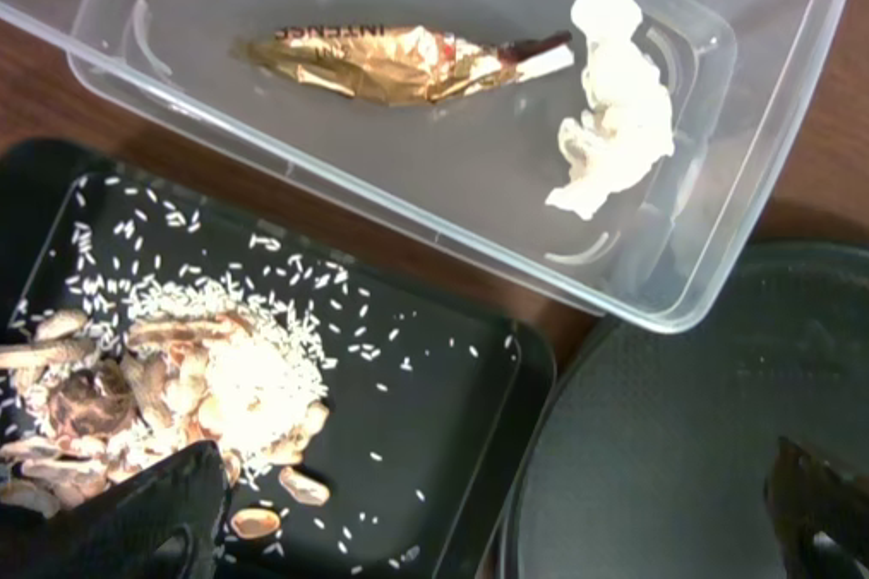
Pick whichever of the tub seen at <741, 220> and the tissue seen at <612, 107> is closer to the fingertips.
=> tub
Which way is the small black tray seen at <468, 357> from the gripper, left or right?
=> left
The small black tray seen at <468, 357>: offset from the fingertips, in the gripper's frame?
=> Left: 1.8 centimetres, then down: 10.9 centimetres, then forward: 19.0 centimetres
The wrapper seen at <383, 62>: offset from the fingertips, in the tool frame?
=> Left: 5.9 centimetres, then up: 4.4 centimetres, then forward: 22.5 centimetres
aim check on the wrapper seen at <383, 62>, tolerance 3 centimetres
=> Nope
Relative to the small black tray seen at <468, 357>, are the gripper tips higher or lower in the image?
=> Lower
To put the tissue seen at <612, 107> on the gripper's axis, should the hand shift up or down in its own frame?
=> Up
